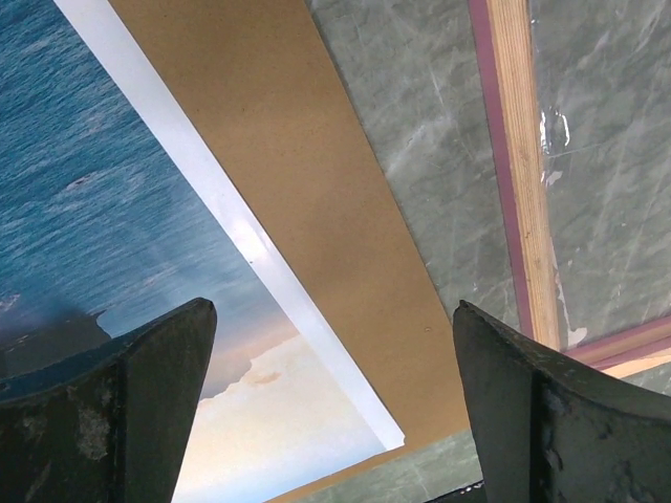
measured depth of pixel 219,206 (cm): 22
pixel 238,223 distance from lens (cm): 22
pixel 492,211 depth estimate (cm): 24
point-to-point distance pixel 582,378–pixel 219,206 (cm): 17
pixel 238,223–pixel 492,211 distance (cm): 13
